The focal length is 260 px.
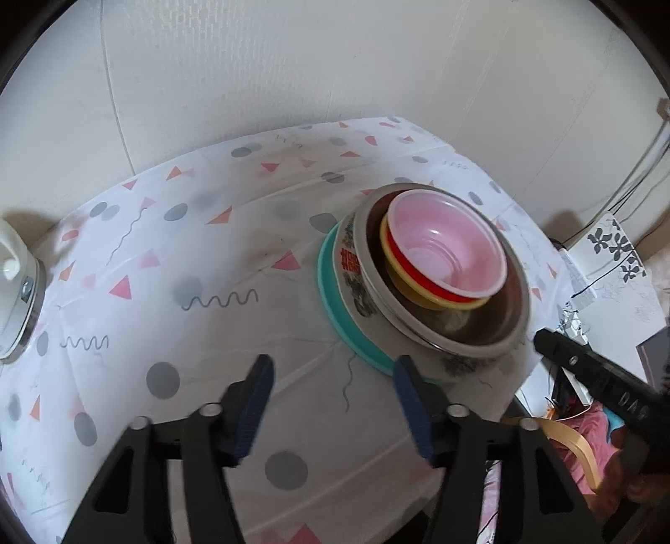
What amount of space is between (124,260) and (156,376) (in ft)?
0.436

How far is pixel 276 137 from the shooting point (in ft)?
1.162

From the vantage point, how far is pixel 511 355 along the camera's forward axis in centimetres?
22.4

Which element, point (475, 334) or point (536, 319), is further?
point (536, 319)

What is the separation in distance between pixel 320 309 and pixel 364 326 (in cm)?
4.9

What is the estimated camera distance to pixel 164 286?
0.195m

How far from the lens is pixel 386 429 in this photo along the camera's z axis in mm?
171

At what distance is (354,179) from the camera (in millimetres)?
319

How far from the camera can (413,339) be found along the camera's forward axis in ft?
0.581

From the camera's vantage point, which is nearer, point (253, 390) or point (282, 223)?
point (253, 390)

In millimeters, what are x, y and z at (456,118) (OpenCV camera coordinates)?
(445, -612, 684)

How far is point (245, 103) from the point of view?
0.322 m

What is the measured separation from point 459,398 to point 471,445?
0.158 m

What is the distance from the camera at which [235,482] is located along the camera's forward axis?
134 millimetres

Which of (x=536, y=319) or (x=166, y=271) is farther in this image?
(x=536, y=319)

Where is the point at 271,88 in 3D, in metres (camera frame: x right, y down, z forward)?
(-0.100, -0.339, 0.324)

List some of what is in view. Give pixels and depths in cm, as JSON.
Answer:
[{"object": "teal plate", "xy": [335, 301], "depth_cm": 19.6}, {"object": "steel bowl", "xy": [468, 327], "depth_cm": 22.3}, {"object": "patterned tabletop", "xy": [168, 259], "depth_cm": 21.0}, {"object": "pink plastic bowl", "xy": [446, 247], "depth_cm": 25.4}]

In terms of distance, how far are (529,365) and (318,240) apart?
0.904ft
